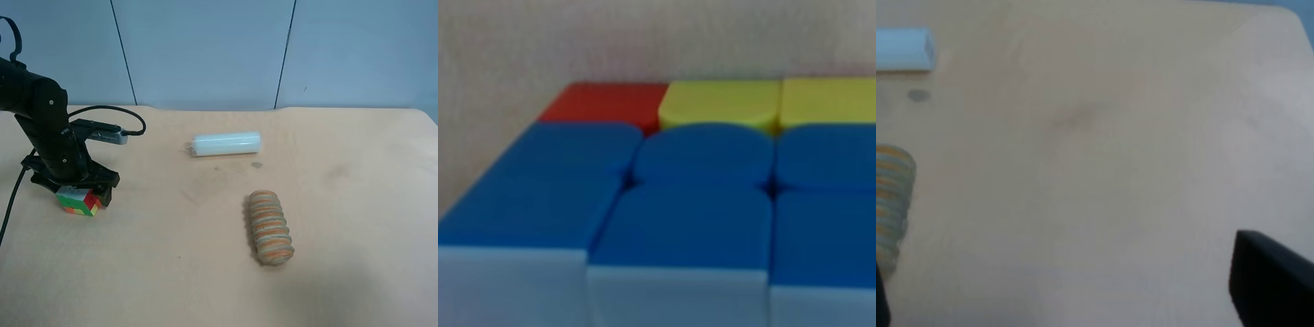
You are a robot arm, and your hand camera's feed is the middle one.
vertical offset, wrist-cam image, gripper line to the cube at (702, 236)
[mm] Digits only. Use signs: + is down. -26
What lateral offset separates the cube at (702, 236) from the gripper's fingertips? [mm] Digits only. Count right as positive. -7
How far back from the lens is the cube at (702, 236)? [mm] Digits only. 94
